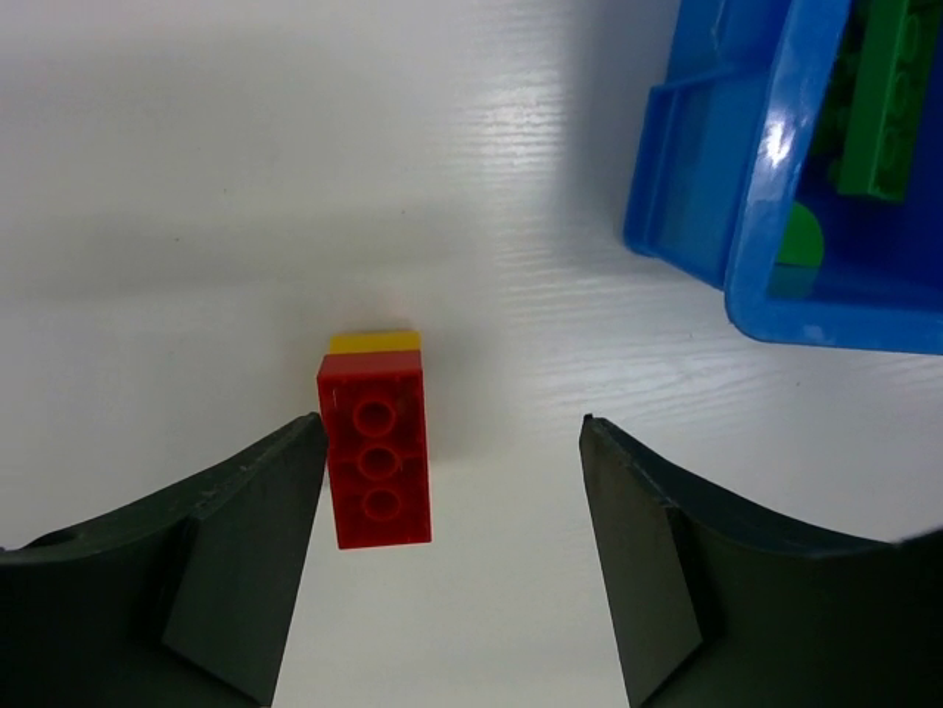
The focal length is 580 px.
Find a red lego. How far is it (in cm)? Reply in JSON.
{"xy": [369, 391], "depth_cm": 17.3}
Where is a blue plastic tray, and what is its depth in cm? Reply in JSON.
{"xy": [731, 117], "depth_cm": 14.7}
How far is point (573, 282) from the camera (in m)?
0.21
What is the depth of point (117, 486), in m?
0.22
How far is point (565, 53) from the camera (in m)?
0.19
